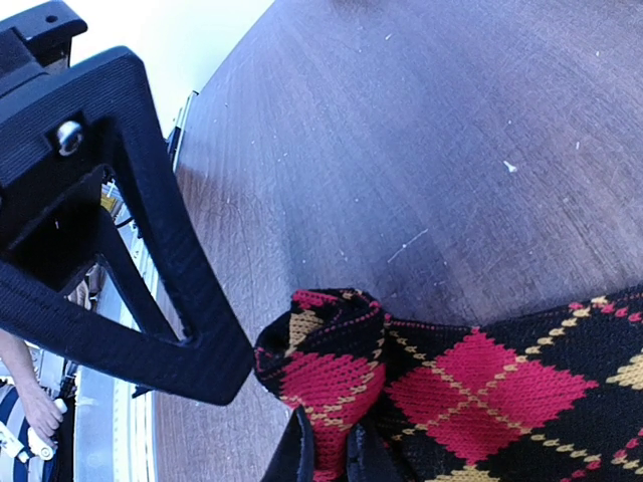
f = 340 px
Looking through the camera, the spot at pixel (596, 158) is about 0.074 meters away.
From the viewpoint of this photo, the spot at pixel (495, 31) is 0.114 meters away.
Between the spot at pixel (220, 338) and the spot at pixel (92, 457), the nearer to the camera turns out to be the spot at pixel (220, 338).
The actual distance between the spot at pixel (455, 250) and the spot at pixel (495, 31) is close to 0.098 meters.
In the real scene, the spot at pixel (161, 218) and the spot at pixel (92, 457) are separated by 0.513 meters, point to point.
